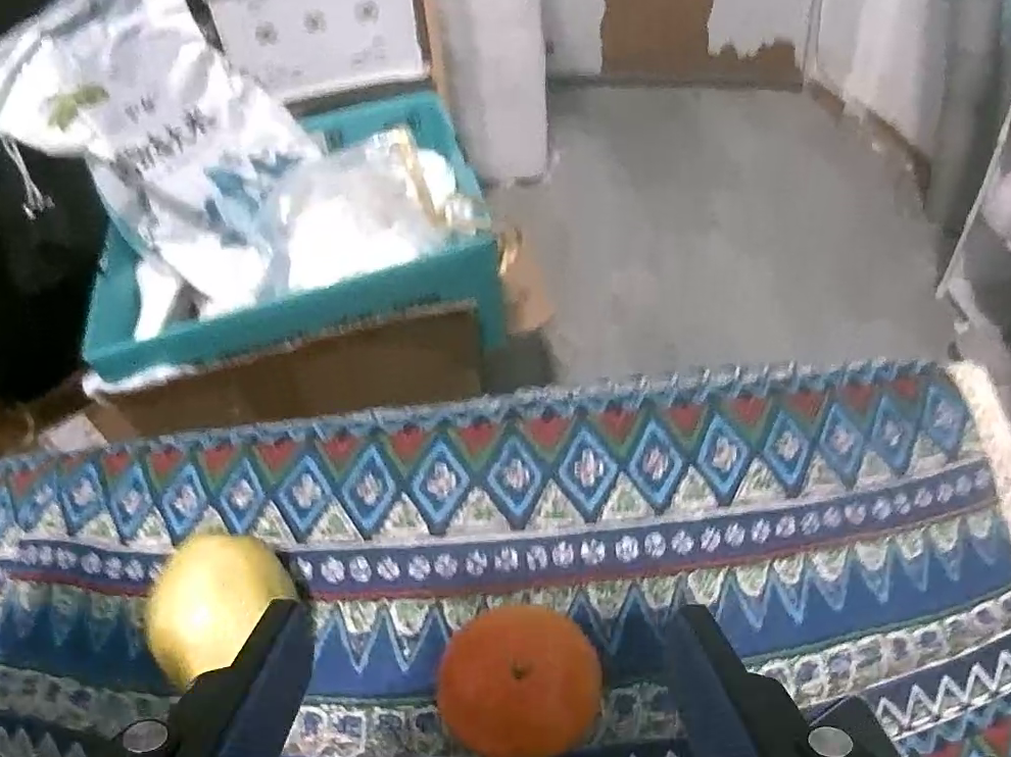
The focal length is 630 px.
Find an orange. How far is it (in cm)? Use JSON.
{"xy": [521, 677], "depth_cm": 22.3}
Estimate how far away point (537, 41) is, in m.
0.865
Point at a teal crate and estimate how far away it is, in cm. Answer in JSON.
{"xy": [464, 272], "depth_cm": 46.6}
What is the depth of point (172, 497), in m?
0.320
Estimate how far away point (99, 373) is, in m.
0.448
